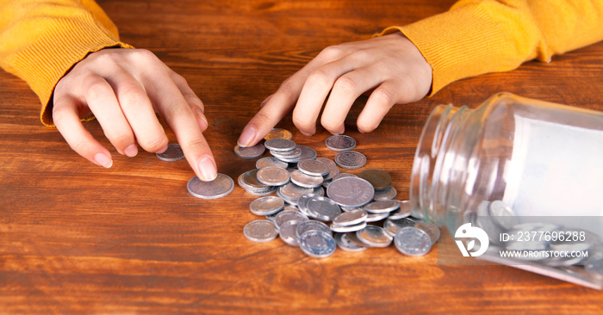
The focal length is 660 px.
Length of the straight line joining the silver coin seen at (210,187) and the pile of coin seen at (327,200)?
=> Estimated: 107 mm.
Length of the silver coin seen at (210,187)?
=> Around 42 mm long.
How far is the pile of coin seen at (327,200) from me, looking through this camera?
=> Maybe 576 mm.
Need depth of the silver coin seen at (210,187) from the camera.
=> 596 mm or so.
